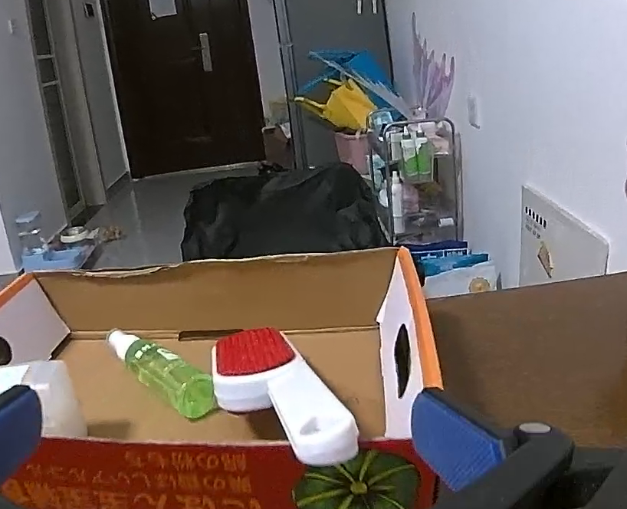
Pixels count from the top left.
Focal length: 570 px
Looking at the spot at pixel (392,458) and the spot at pixel (395,109), the one further back is the spot at pixel (395,109).
The segment joining the spot at pixel (392,458) and the spot at pixel (592,329) has a length of 0.28 metres.
The camera's distance to the spot at pixel (156,224) comes out to 3.34 metres.
Between the spot at pixel (142,189) and the spot at pixel (592,329), the one more in the foreground is the spot at pixel (592,329).
Between the spot at pixel (119,114) and the spot at pixel (501,265), the one closer to the camera is the spot at pixel (501,265).
